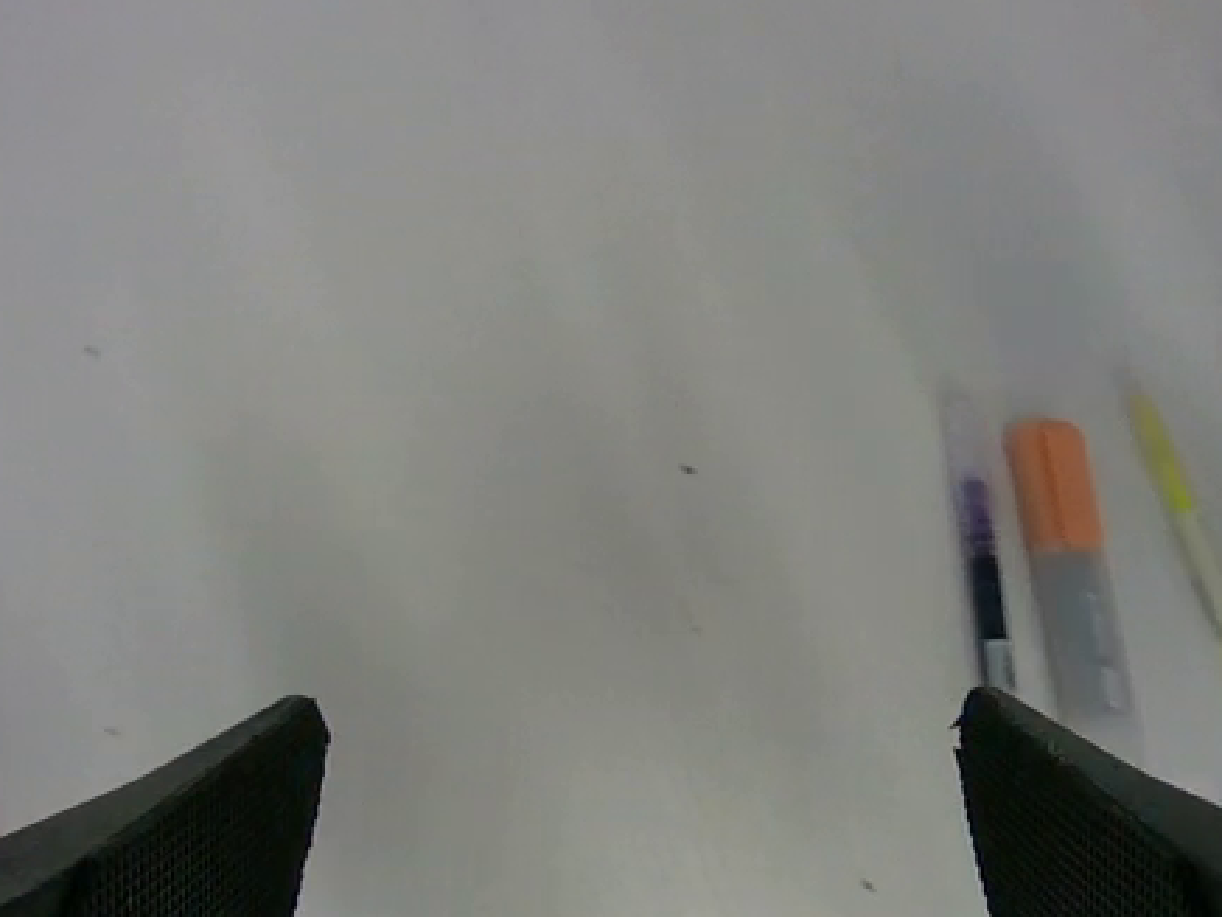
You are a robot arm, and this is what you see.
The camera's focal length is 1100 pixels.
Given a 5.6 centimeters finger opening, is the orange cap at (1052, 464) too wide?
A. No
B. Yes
A
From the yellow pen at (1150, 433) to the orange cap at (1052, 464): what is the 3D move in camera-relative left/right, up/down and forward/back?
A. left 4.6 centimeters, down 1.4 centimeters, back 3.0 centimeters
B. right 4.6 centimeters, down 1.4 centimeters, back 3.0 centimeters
A
